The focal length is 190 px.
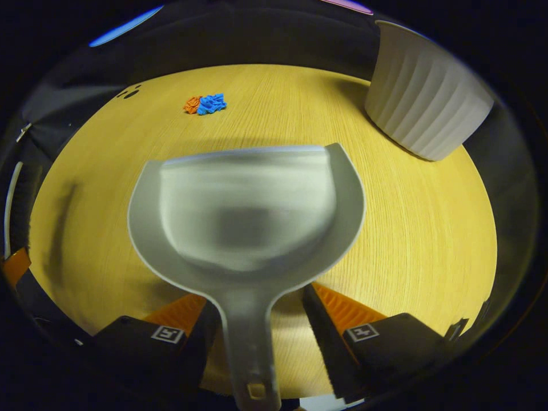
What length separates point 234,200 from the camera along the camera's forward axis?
0.162 m

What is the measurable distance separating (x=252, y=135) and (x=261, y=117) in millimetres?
43

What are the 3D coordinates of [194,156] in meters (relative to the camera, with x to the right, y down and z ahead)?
(-0.080, -0.057, 0.168)

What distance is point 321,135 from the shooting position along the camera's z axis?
0.212 metres

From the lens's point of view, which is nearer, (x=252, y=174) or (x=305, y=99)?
(x=252, y=174)

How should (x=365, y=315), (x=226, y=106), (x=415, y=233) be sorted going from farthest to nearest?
(x=226, y=106), (x=415, y=233), (x=365, y=315)

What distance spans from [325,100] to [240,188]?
9.41 inches

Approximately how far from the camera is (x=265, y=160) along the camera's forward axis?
17.4cm

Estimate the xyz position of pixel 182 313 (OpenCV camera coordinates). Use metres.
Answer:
(-0.058, 0.080, 0.088)

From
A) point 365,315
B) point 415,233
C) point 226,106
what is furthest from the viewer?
point 226,106

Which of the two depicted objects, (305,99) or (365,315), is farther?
(305,99)

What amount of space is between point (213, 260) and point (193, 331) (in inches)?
2.91

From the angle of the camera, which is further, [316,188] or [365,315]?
[316,188]

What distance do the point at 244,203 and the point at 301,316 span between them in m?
0.123

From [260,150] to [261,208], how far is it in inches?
2.61

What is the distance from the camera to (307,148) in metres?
0.176

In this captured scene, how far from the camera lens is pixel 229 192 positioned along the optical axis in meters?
0.165

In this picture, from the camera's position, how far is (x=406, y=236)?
15.8 cm

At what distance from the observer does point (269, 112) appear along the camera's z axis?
0.749ft

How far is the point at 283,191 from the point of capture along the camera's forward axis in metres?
0.167

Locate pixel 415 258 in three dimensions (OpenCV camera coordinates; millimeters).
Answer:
(156, 63, 147)

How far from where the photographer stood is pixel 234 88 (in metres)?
0.262

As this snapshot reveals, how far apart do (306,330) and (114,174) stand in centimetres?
30.4
